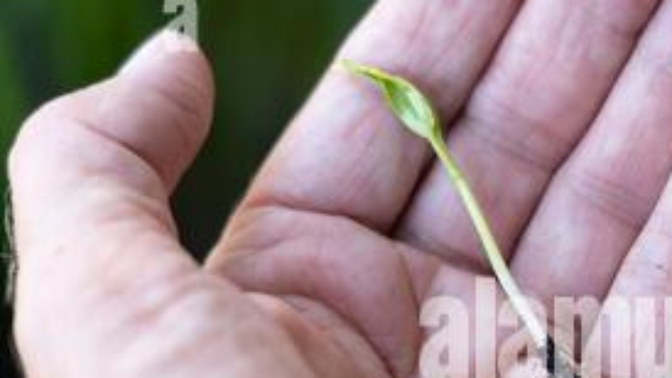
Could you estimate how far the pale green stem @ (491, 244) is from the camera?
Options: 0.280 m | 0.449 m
0.280 m
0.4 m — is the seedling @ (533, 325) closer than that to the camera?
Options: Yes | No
Yes
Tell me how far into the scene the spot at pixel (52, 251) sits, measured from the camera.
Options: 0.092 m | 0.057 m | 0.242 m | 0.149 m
0.242 m
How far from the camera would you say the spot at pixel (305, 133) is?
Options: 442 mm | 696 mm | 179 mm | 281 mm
281 mm
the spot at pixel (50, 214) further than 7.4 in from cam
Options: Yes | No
Yes
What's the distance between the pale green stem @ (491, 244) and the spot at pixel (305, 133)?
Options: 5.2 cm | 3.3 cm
3.3 cm
